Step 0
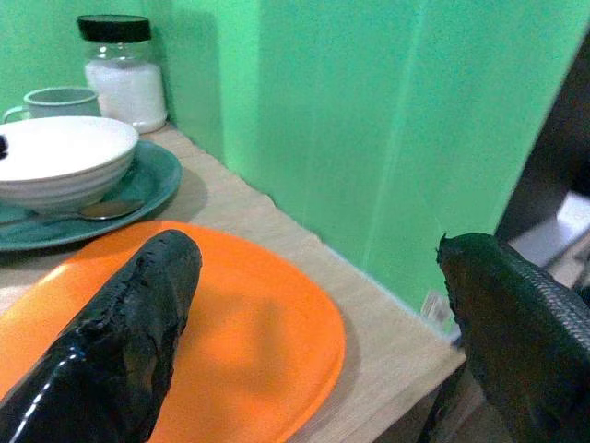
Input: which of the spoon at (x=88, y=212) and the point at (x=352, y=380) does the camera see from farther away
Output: the spoon at (x=88, y=212)
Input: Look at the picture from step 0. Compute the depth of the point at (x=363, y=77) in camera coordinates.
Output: 267 millimeters
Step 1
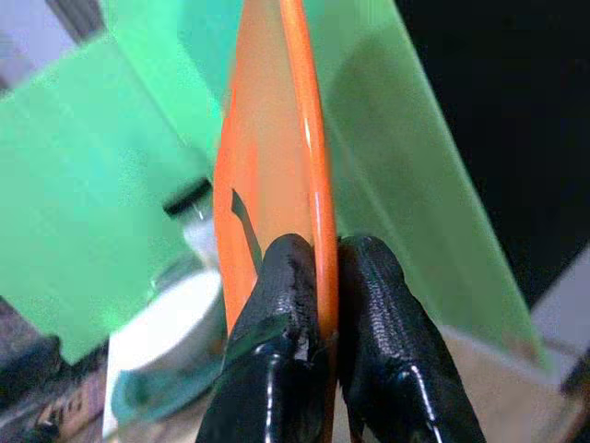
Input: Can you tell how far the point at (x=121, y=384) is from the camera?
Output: 489 millimeters
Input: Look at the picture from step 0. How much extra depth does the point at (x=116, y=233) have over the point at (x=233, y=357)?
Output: 81 millimeters
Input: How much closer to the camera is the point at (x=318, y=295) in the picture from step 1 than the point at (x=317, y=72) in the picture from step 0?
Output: 233 millimeters
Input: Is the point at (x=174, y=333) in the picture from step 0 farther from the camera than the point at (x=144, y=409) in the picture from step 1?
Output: no
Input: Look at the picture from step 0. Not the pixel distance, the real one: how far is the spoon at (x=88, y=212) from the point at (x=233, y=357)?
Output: 210 millimeters
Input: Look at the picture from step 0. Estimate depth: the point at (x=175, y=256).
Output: 90 millimeters
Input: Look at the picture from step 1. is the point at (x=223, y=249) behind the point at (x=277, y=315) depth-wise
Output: yes
